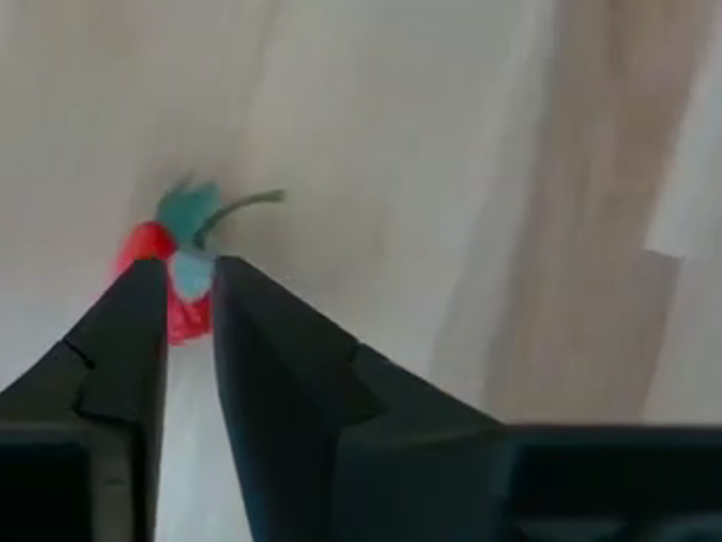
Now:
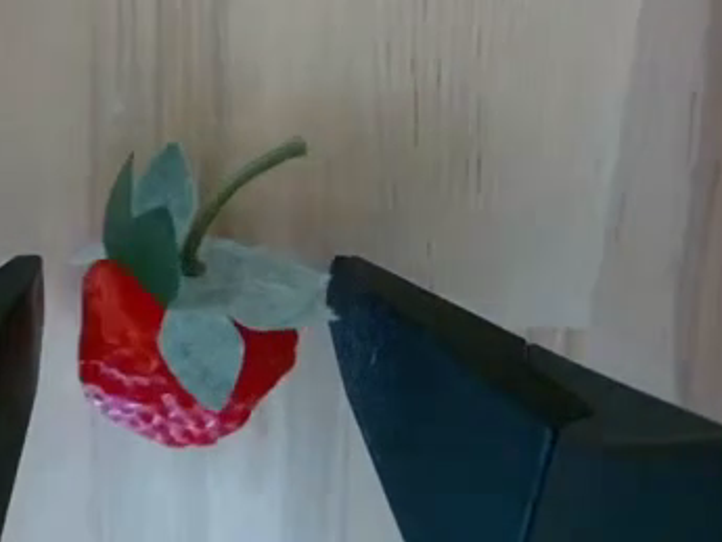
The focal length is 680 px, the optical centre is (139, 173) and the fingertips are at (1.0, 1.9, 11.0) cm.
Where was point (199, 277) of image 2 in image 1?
[201, 248]
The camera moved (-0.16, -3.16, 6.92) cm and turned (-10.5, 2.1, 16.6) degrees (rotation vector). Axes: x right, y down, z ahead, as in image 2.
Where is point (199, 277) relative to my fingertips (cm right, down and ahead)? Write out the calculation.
In image 1: (201, 248)
Lens distortion: small
Without the rotation = (201, 248) rotated by (10.5, -2.1, -16.6) degrees = (177, 107)
Parallax in y = 107 - 277 = -170 px
Pixels from centre = 107 - 173 = -66 px
Depth = (focal length × move down - pixels from centre × move ahead) / parallax = (680 × (-3.16) - (-66) × 6.92) / (-170) = (-2148.8 - (-456.72)) / (-170) = -1692.08 / (-170) = 10.0 cm
Right of the camera = (x - centre x) × depth / focal length = (199 - 139) × 10.0 / 680 = 0.9 cm
Down from the camera = (y - centre y) × depth / focal length = (277 - 173) × 10.0 / 680 = 1.5 cm
From the fingertips = (right, down, depth) - fingertips = (0.9, 1.5, 10.0) - (1.0, 1.9, 11.0) = (-0.1, -0.4, -1.0) cm
Between the fingers? yes
